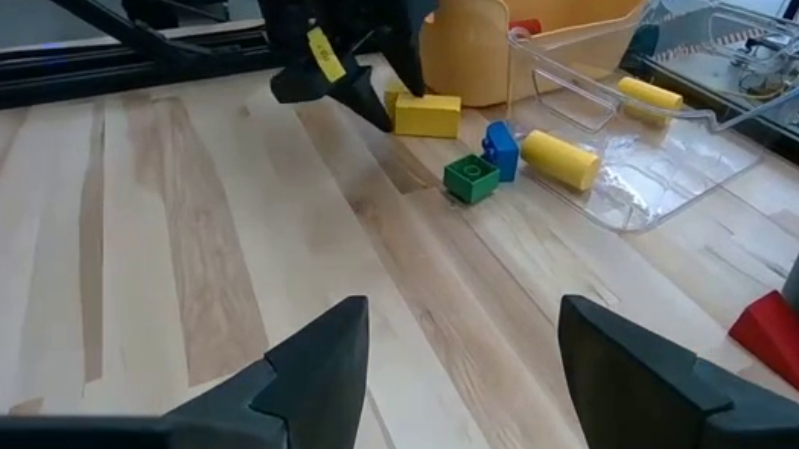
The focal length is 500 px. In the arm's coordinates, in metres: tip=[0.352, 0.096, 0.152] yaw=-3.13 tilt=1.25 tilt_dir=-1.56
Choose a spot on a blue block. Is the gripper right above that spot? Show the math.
Blue block: pixel (499, 149)
Going straight down, the gripper lands: below the image
Offset right in the image ≈ 0.057 m
Offset up in the image ≈ 0.284 m
Image right, in the arm's axes = (cos(yaw), sin(yaw)) = (cos(-3.13), sin(-3.13)) = (-1.000, -0.012)
Image up, in the arm's axes = (-sin(yaw), cos(yaw)) = (0.012, -1.000)
Move = offset right × image right + offset up × image up = 0.057 × (-1.000, -0.012) + 0.284 × (0.012, -1.000) = (-0.054, -0.285) m
New position = tip + move = (0.352, 0.096) + (-0.054, -0.285) = (0.298, -0.189) m
Distance to move = √((-0.054)² + (-0.285)²) = 0.290 m
Lined up (within 0.02 m)? 0.290 ≥ 0.02, so no
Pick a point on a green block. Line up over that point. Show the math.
Green block: pixel (471, 178)
Going straight down, the gripper lands: below the image
Offset right in the image ≈ 0.032 m
Offset up in the image ≈ 0.263 m
Image right, in the arm's axes = (cos(yaw), sin(yaw)) = (cos(-3.13), sin(-3.13)) = (-1.000, -0.012)
Image up, in the arm's axes = (-sin(yaw), cos(yaw)) = (0.012, -1.000)
Move = offset right × image right + offset up × image up = 0.032 × (-1.000, -0.012) + 0.263 × (0.012, -1.000) = (-0.029, -0.263) m
New position = tip + move = (0.352, 0.096) + (-0.029, -0.263) = (0.323, -0.167) m
Distance to move = √((-0.029)² + (-0.263)²) = 0.265 m
Already lined up (within 0.02 m)? 0.265 ≥ 0.02, so no
